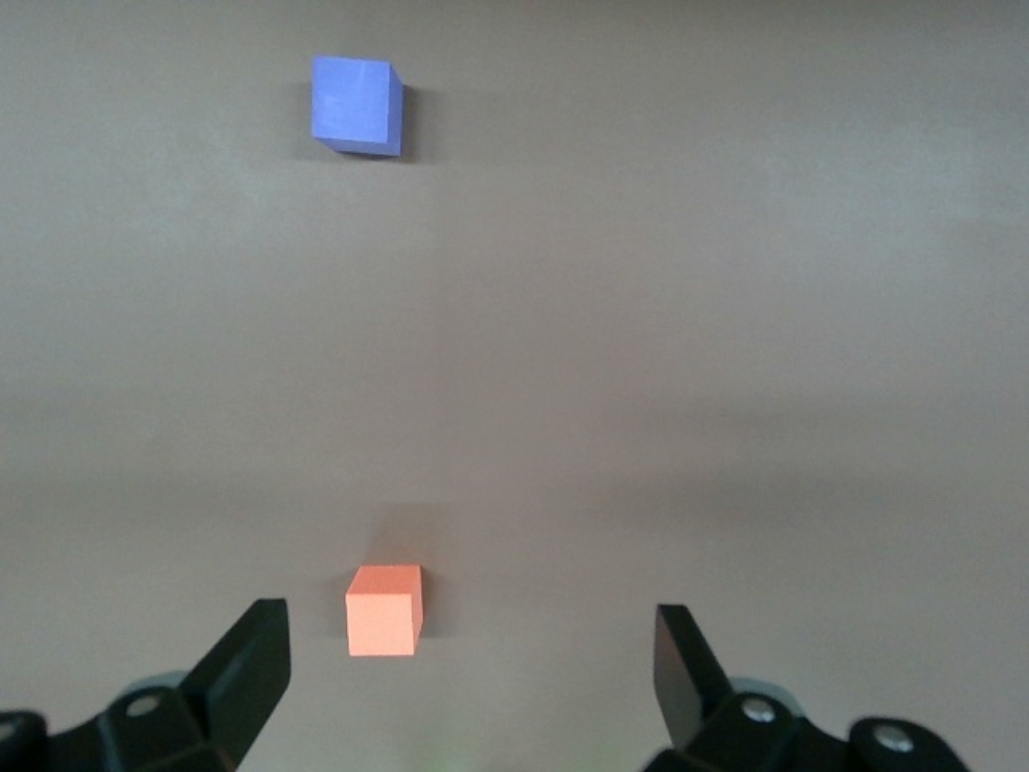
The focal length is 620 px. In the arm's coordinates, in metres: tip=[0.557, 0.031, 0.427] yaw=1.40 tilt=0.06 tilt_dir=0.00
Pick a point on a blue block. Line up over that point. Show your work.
Blue block: at (356, 92)
Where the gripper would land: (498, 374)
Offset right in the image ≈ -0.104 m
Offset up in the image ≈ 0.233 m
Image right, in the arm's axes = (cos(yaw), sin(yaw)) = (cos(1.40), sin(1.40)) = (0.170, 0.985)
Image up, in the arm's axes = (-sin(yaw), cos(yaw)) = (-0.985, 0.170)
Move = offset right * image right + offset up * image up = -0.104 * (0.170, 0.985) + 0.233 * (-0.985, 0.170) = (-0.247, -0.063) m
Target = tip + move = (0.557, 0.031) + (-0.247, -0.063) = (0.310, -0.032) m
Length of the move = sqrt((-0.247)^2 + (-0.063)^2) = 0.255 m
Lined up before moving (within 0.02 m)? 0.255 >= 0.02, so no
